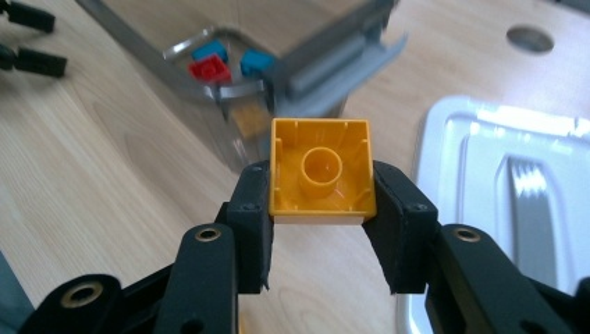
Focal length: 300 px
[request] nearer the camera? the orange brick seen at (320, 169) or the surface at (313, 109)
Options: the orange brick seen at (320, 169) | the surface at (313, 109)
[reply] the orange brick seen at (320, 169)
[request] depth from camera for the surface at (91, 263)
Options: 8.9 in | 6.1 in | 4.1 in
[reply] 8.9 in
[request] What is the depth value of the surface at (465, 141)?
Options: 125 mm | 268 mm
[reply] 268 mm
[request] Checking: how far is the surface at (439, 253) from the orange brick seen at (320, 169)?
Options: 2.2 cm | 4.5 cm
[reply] 4.5 cm
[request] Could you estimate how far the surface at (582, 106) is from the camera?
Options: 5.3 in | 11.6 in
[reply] 11.6 in
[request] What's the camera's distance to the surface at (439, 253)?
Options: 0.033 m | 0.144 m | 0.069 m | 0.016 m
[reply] 0.069 m
